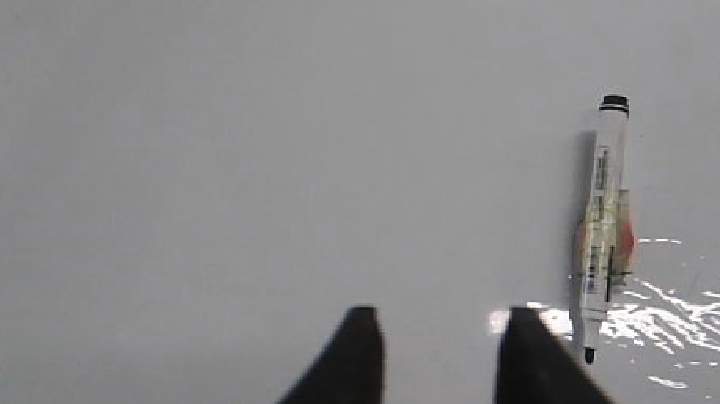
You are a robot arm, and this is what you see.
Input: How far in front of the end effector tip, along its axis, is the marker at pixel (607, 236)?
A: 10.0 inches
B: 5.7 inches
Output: A: 10.0 inches
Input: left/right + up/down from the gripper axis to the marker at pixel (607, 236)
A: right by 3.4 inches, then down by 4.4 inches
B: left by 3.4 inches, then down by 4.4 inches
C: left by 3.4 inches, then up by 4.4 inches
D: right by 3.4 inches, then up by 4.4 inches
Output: A: right by 3.4 inches, then down by 4.4 inches
